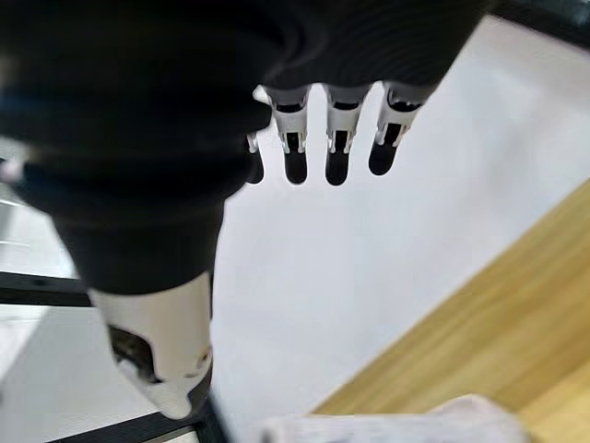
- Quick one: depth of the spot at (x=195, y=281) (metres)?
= 0.072
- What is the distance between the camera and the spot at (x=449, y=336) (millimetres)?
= 196
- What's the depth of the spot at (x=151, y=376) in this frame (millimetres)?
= 78
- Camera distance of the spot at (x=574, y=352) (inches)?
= 6.4
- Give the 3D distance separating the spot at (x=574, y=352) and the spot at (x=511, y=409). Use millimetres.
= 49
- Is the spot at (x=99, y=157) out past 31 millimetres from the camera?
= yes
